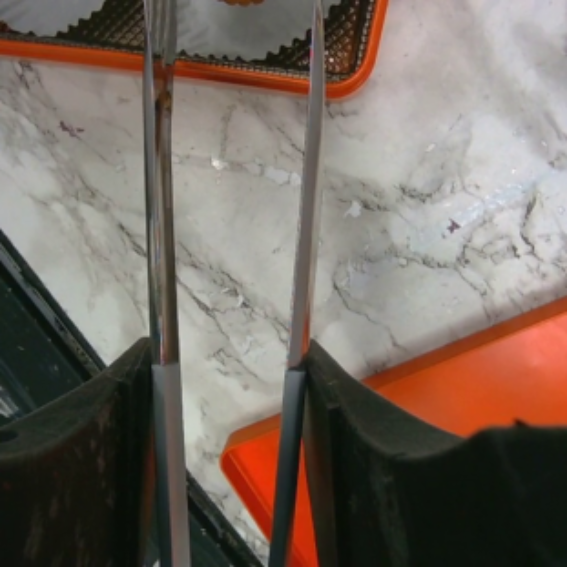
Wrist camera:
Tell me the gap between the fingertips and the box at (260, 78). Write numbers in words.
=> Ninety-six millimetres.
